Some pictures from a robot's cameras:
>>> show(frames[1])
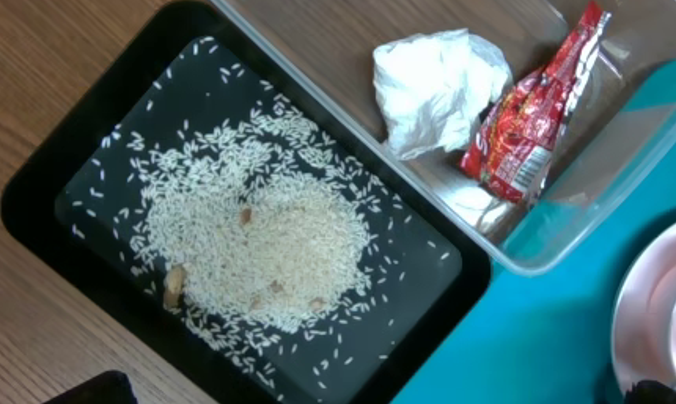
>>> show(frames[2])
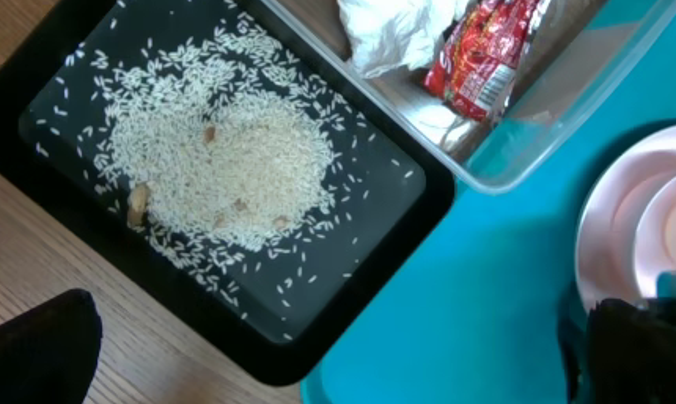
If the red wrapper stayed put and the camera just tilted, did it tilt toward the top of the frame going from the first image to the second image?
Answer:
no
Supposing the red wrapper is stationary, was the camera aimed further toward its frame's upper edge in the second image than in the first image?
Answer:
no
